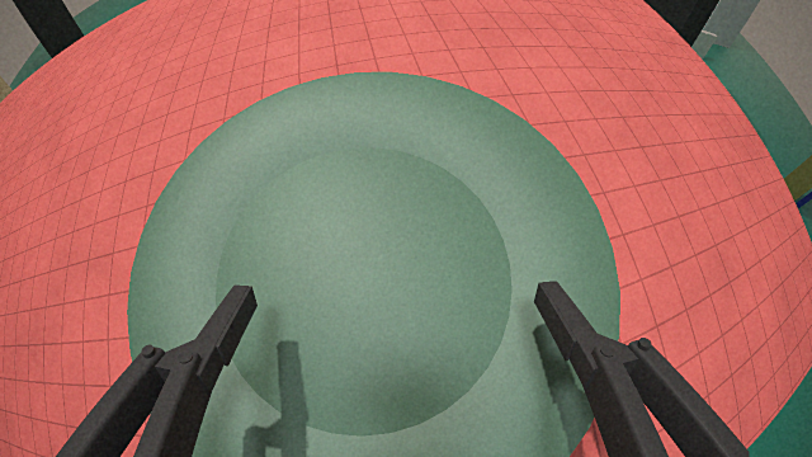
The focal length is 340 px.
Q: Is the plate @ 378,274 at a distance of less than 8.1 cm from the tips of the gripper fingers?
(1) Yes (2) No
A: 1
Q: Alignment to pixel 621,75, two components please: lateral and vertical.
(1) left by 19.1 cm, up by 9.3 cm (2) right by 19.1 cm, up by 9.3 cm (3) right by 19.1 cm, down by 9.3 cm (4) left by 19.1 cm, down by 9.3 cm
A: 2
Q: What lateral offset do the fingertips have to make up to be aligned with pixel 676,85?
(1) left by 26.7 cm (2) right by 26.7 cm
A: 2
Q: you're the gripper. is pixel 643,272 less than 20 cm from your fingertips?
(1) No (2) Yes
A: 2
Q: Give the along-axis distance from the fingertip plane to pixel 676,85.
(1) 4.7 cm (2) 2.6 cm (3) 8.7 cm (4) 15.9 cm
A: 4
